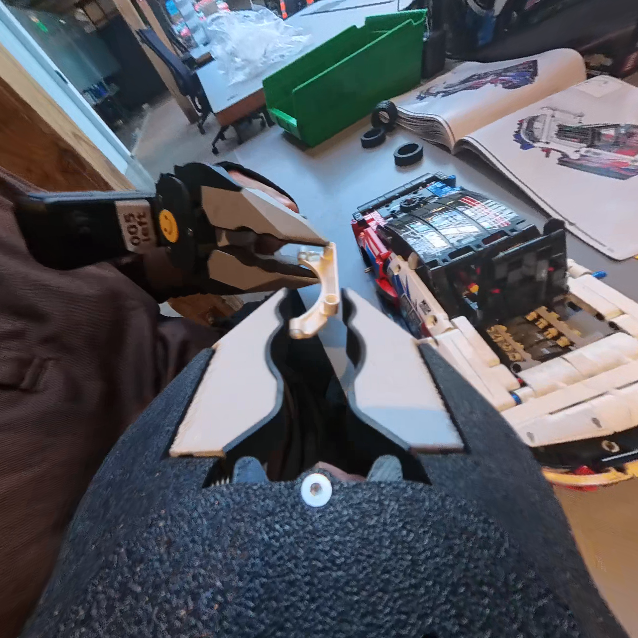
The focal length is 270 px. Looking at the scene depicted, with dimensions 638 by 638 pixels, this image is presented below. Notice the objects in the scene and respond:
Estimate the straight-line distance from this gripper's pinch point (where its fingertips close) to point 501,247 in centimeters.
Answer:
13.4

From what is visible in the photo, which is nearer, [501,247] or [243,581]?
[243,581]

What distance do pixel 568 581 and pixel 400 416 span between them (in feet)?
0.122

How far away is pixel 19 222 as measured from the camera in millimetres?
151

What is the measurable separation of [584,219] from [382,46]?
18.65 inches

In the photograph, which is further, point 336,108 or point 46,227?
point 336,108

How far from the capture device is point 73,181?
0.719 m

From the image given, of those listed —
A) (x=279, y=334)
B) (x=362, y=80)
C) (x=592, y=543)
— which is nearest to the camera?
(x=279, y=334)

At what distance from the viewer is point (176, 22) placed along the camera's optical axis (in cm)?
343.8

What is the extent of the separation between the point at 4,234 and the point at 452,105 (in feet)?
1.734

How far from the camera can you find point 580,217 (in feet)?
0.845

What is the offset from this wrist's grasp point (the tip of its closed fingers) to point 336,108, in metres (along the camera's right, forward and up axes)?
(0.035, 0.369, 0.396)

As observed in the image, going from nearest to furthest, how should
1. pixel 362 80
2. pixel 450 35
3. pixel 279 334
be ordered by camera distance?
pixel 279 334
pixel 362 80
pixel 450 35

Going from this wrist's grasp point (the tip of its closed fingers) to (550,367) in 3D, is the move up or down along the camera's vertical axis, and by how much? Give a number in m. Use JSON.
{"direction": "down", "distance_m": 0.040}

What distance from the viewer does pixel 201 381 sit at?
0.263 feet

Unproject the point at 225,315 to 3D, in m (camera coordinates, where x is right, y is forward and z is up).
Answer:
(-0.398, 1.143, 0.015)

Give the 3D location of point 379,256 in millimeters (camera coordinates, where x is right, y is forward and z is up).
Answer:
(57, 253, 59)

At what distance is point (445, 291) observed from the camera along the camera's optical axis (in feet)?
0.608

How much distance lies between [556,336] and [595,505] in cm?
9.8

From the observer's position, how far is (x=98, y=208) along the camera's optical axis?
17.7 cm

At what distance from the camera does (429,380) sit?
8.2 cm

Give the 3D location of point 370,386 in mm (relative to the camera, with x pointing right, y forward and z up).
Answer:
(15, 79, -20)

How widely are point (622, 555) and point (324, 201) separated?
45.4 centimetres

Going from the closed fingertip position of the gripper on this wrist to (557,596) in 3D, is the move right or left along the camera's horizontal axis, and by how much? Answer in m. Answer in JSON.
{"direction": "right", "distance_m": 0.036}

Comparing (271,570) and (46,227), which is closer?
(271,570)

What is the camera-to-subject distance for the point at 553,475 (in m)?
0.128

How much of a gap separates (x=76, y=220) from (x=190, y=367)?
15.5 cm
